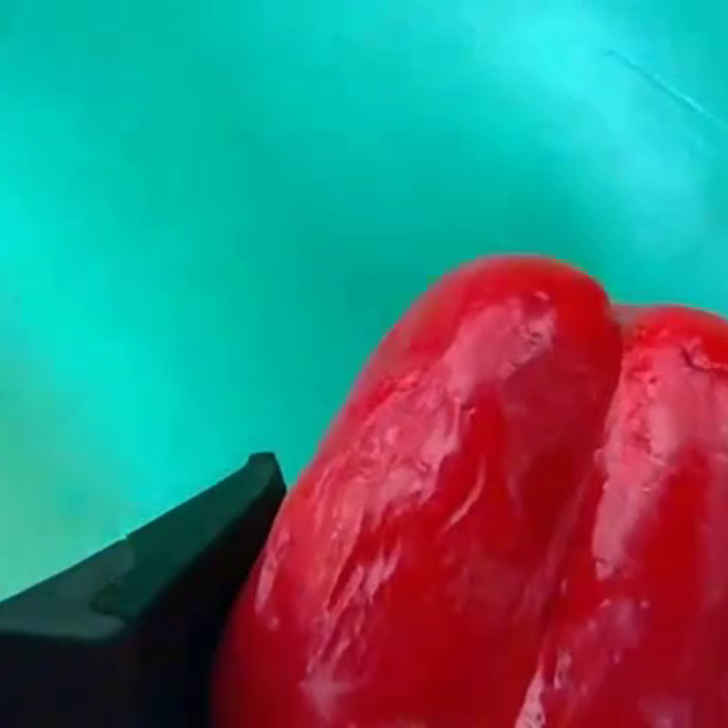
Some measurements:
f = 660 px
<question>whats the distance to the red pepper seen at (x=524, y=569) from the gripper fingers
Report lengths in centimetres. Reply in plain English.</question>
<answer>Measured at the fingertips, my distance to the red pepper seen at (x=524, y=569) is 4.1 centimetres.</answer>
